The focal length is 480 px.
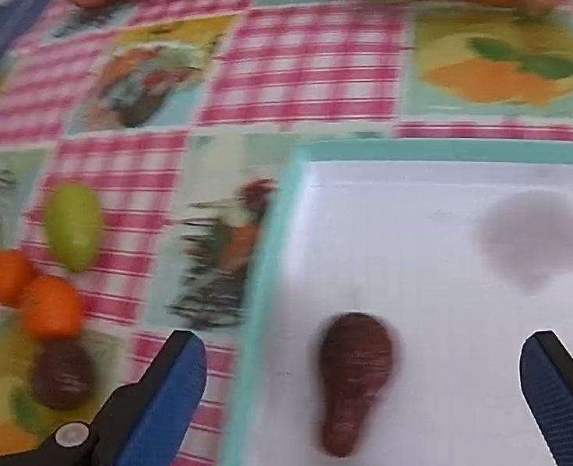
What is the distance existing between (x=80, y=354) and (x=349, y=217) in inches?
5.91

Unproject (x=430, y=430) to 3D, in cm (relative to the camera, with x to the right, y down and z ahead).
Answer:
(5.5, 7.9, 17.3)

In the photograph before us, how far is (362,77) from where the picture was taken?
0.871ft

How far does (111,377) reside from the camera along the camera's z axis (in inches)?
9.01

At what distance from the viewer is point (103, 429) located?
79 mm

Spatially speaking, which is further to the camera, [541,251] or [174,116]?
[174,116]

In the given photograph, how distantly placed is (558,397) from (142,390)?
8.5cm

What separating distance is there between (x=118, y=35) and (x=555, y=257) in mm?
372

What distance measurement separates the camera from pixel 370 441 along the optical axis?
17.8 centimetres

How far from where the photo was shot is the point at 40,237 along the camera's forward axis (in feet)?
0.95

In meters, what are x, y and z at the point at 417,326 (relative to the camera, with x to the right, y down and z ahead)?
(0.054, 0.040, 0.194)

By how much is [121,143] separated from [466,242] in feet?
0.74

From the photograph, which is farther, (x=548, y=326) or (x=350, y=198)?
(x=350, y=198)

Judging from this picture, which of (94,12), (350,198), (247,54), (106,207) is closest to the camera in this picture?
(350,198)

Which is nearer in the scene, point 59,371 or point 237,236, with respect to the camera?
point 59,371

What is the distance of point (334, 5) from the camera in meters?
0.32

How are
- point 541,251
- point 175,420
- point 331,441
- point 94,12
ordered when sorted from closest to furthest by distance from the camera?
1. point 175,420
2. point 331,441
3. point 541,251
4. point 94,12

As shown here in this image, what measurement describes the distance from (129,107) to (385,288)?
0.22 metres

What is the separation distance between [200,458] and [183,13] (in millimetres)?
332

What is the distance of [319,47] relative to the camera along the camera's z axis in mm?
290

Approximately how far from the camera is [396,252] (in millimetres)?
212

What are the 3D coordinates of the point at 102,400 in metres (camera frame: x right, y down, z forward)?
(-0.097, 0.086, 0.224)

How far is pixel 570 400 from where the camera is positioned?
2.99 inches
